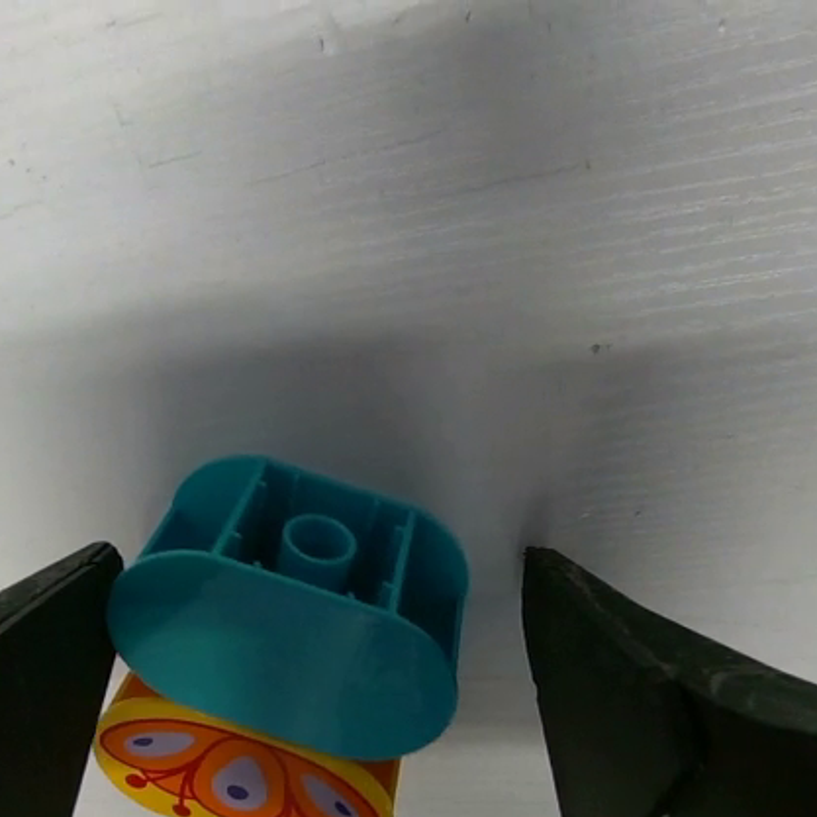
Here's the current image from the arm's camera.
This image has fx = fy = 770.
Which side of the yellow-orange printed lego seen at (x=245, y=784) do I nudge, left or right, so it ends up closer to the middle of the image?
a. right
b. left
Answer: b.
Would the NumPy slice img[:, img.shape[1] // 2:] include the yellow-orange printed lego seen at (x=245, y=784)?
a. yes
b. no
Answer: b.
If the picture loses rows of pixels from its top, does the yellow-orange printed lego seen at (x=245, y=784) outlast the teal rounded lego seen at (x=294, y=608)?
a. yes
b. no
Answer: a.
